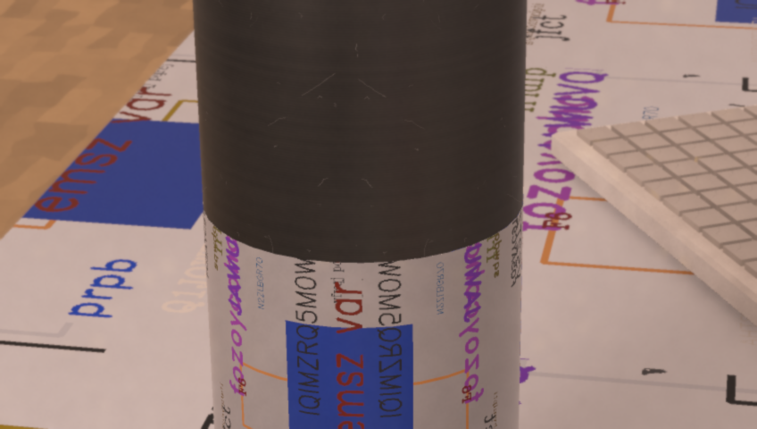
Relative to the camera, is point 407,45 farther off than point 603,214? Return JSON. Answer: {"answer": false}
How far does the camera sit from point 453,97 in cm? No need to be exact. Return JSON. Answer: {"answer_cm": 47}
Along the viewing direction, how far away is point 244,160 in cm? No need to be exact. Return JSON. Answer: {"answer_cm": 48}
distance camera point 365,308
In cm, please. No need to be exact. Return JSON. Answer: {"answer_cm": 49}
